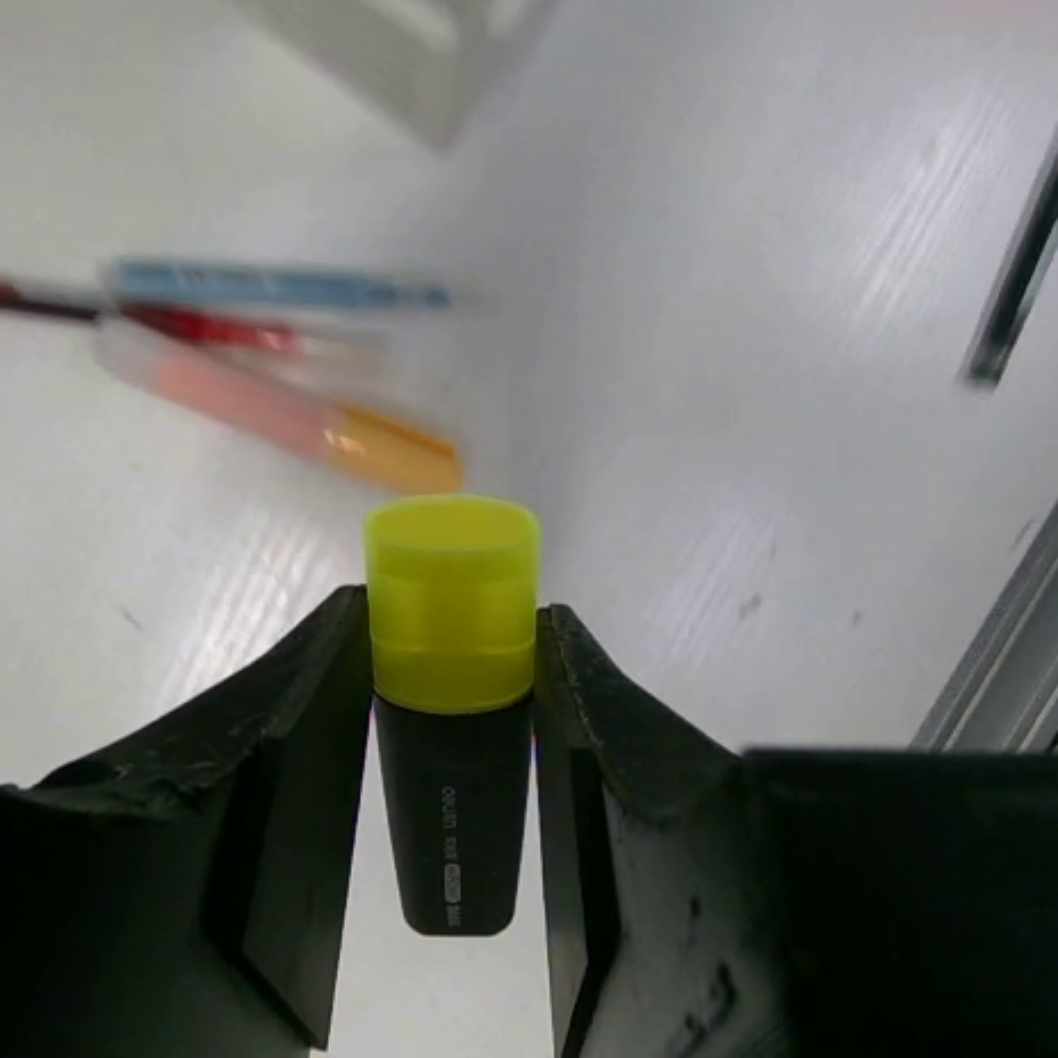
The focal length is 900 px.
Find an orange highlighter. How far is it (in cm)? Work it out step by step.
Position in the image: (363, 443)
Opposite edges: (99, 345), (462, 481)
Span in pixels = √((462 - 99)² + (481 - 345)²) = 388 px
Real span ≈ 12.2 cm
Distance from the camera = focal length × real span / span in pixels = 900 × 12.2 / 388 = 28.3 cm
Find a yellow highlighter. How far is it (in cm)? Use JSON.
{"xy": [450, 557], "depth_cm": 12.0}
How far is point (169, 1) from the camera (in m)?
0.267
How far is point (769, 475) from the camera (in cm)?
31.0
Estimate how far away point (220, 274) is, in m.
0.277
